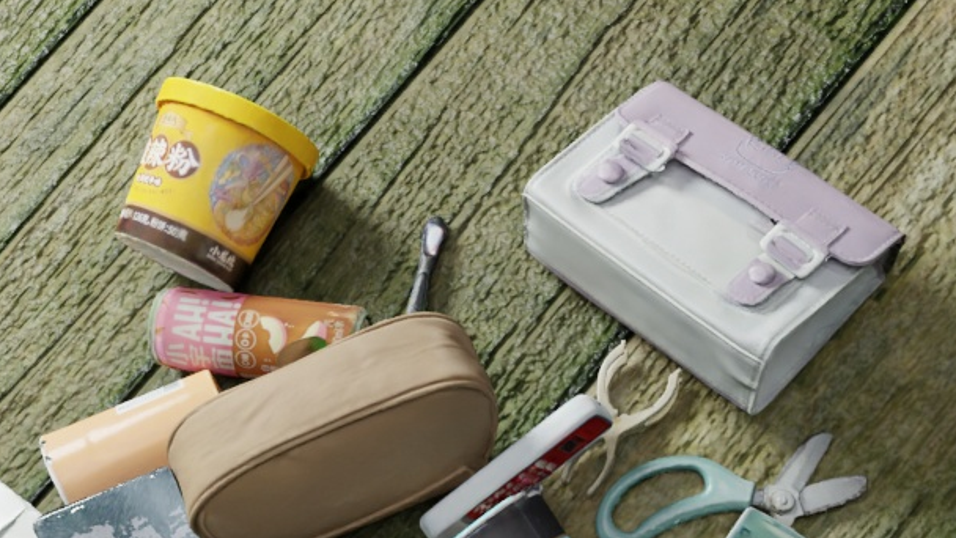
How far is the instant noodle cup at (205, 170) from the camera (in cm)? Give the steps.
Edge pixels: (252, 101), (168, 269)
Real size ≈ 13.1 cm
Apparent size = √((252 - 168)² + (269 - 101)²) = 188 px
Focal length ≈ 1440 px
Depth = focal length · real size / apparent size = 1440 · 13.1 / 188 = 100.3 cm
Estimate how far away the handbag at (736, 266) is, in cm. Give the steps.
Edge pixels: (564, 148), (833, 336)
Real size ≈ 20.9 cm
Apparent size = √((833 - 564)² + (336 - 148)²) = 328 px
Depth = focal length · real size / apparent size = 1440 · 20.9 / 328 = 91.8 cm
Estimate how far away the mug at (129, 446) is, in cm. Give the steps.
Edge pixels: (44, 467), (218, 394)
Real size ≈ 12.7 cm
Apparent size = √((218 - 44)² + (467 - 394)²) = 189 px
Depth = focal length · real size / apparent size = 1440 · 12.7 / 189 = 96.8 cm
